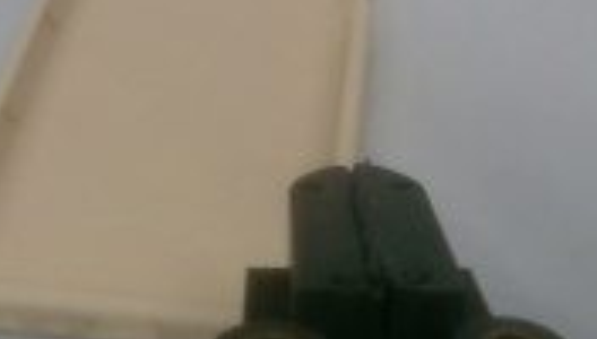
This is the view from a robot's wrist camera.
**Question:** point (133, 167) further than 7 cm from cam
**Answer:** yes

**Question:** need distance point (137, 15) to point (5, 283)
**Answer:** roughly 8.1 cm

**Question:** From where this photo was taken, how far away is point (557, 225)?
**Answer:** roughly 15.7 cm

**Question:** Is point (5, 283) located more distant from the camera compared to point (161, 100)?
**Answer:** no

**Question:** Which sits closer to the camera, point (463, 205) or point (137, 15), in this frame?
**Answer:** point (463, 205)

